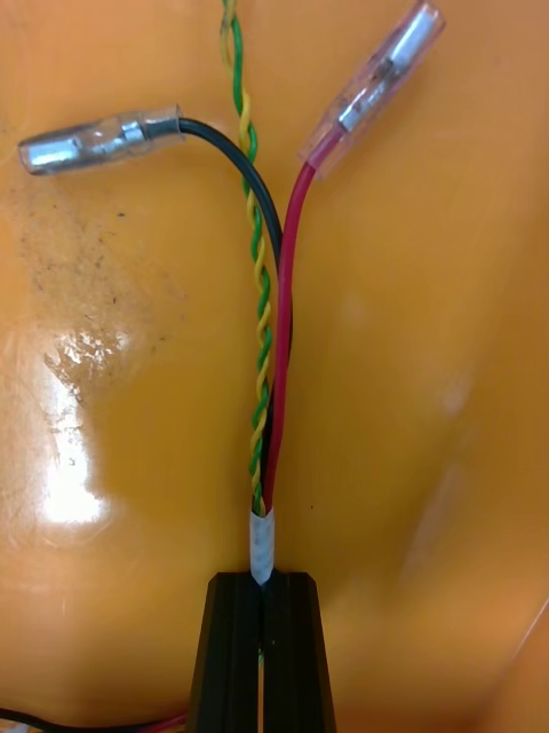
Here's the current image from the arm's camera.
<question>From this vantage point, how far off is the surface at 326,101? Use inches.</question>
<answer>2.5</answer>
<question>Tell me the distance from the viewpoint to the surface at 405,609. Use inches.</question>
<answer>4.1</answer>
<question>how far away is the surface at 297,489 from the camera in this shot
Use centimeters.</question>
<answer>9.0</answer>
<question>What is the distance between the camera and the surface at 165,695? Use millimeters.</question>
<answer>114</answer>
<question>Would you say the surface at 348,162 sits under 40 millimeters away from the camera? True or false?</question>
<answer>False.</answer>
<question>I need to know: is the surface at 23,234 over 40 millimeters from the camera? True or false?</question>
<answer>True.</answer>
